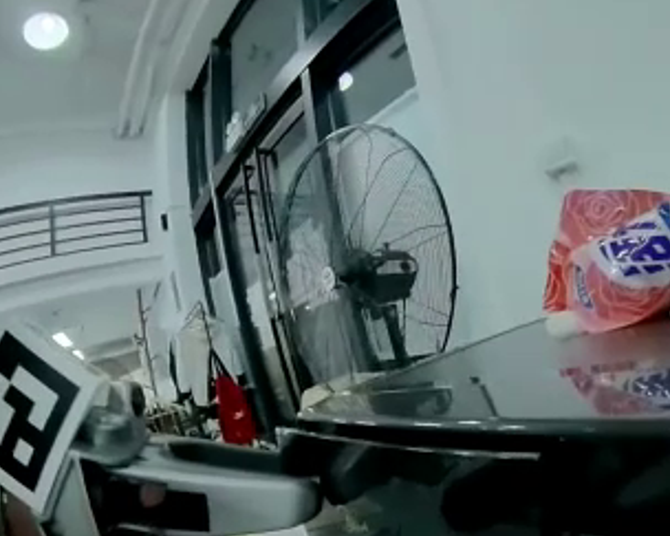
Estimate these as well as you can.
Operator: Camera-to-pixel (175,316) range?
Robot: Approx. 423 cm
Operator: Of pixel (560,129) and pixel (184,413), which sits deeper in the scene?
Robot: Pixel (184,413)
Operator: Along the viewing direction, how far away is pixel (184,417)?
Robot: Approx. 312 cm
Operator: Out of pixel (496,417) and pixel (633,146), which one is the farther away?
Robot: Pixel (633,146)
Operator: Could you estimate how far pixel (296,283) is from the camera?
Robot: Approx. 249 cm
